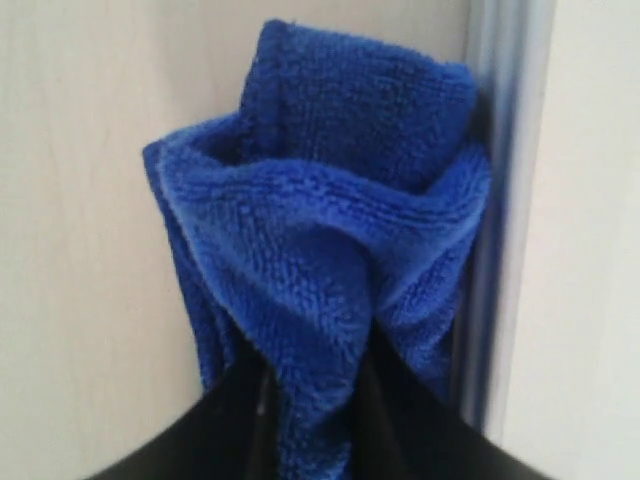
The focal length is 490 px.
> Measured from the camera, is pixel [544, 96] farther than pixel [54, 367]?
No
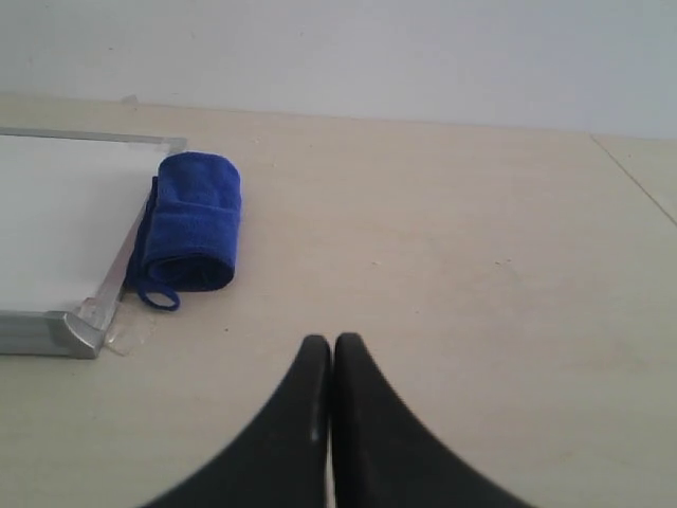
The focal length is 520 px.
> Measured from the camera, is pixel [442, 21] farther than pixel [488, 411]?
Yes
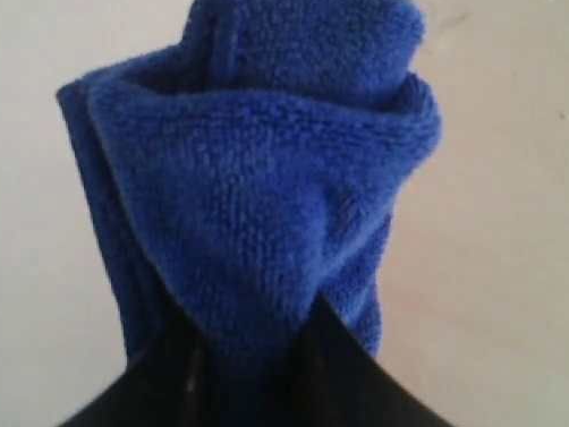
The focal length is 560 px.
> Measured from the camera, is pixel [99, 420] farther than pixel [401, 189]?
No
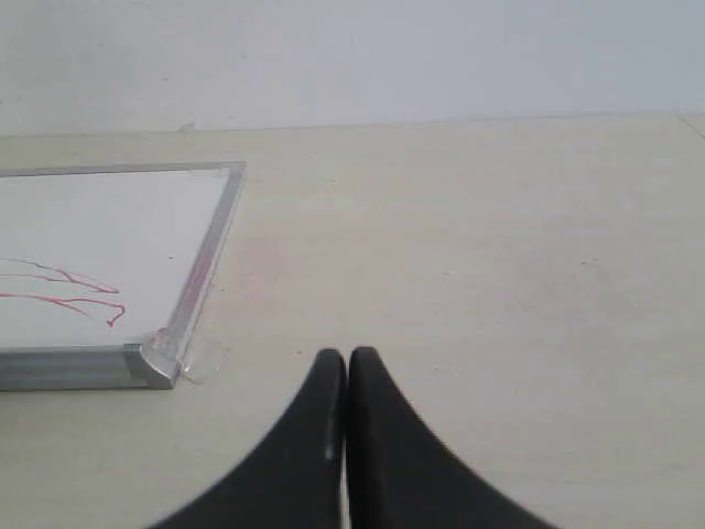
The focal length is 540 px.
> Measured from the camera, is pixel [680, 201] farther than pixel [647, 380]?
Yes
